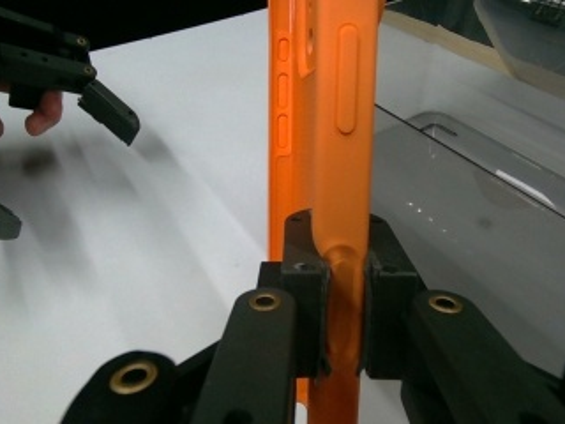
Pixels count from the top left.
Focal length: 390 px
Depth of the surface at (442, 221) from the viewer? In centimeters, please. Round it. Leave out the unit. 24
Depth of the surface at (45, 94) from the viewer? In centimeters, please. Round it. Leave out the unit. 25
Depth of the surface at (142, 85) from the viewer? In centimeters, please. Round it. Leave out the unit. 38
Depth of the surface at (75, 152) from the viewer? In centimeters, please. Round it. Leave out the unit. 31
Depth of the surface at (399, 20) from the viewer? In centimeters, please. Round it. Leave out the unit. 27
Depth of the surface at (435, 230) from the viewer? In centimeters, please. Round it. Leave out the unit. 23
